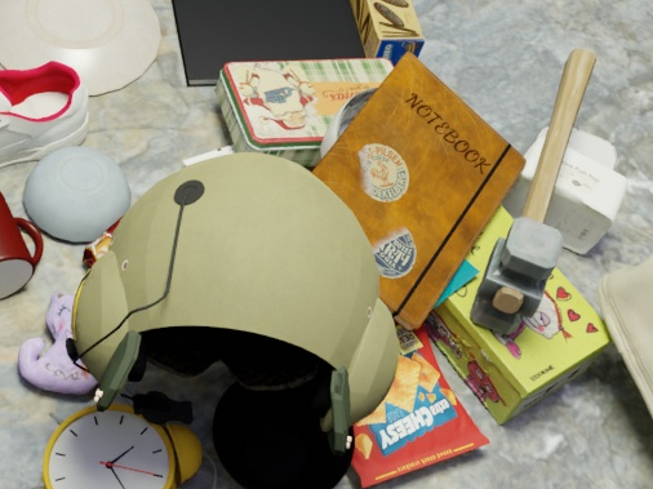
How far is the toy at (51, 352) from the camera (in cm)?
106.6
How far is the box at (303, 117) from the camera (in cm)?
124.0
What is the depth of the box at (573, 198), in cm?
123.0
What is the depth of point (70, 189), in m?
1.14
